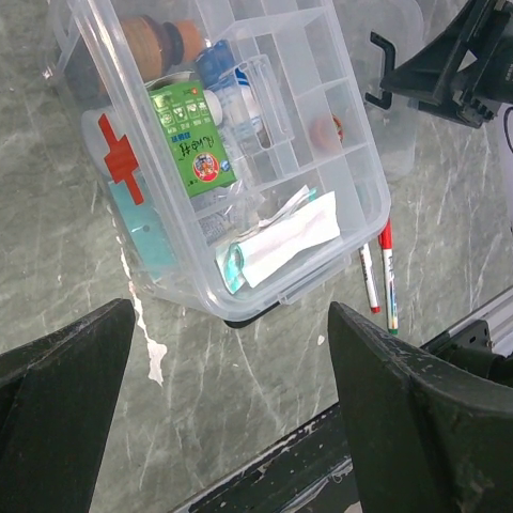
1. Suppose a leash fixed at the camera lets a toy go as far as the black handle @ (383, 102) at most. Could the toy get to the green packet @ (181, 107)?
Yes.
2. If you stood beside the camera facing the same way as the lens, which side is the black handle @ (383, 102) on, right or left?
Right.
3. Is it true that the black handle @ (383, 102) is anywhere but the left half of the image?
Yes.
